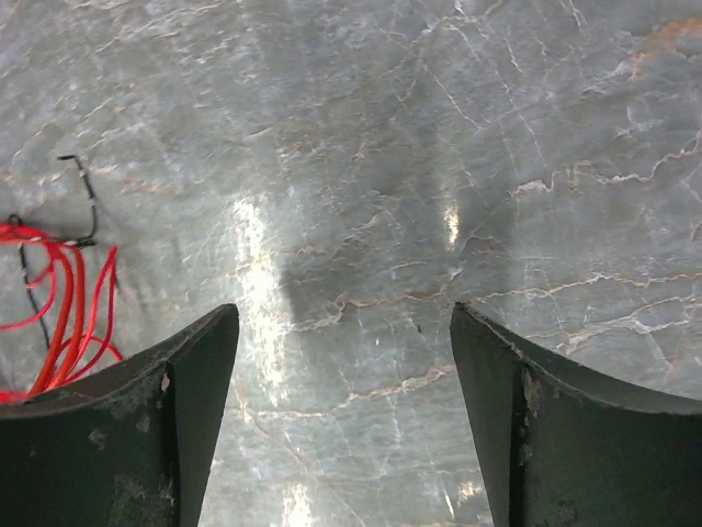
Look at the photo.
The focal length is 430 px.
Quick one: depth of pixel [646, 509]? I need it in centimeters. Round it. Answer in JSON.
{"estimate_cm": 6}
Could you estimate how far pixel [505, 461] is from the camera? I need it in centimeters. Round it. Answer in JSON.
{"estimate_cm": 10}
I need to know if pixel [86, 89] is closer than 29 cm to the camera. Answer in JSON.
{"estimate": true}
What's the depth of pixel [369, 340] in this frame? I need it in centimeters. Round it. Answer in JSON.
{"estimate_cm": 18}
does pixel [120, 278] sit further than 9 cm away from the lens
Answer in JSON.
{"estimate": true}
